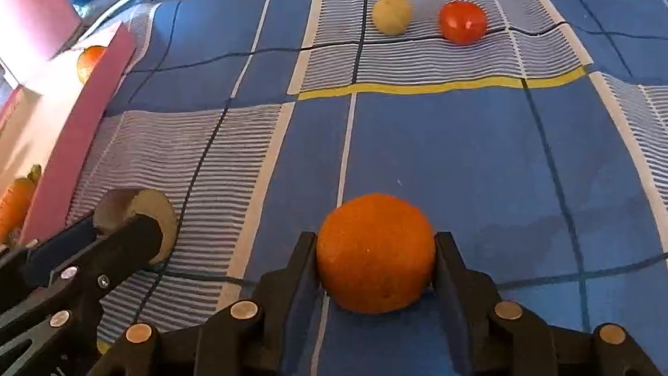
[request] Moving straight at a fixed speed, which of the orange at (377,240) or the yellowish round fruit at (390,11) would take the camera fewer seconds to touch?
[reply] The orange.
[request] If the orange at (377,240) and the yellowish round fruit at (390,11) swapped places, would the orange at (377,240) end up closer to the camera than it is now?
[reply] No.
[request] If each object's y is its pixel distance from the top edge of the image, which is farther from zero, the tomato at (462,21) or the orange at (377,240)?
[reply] The orange.
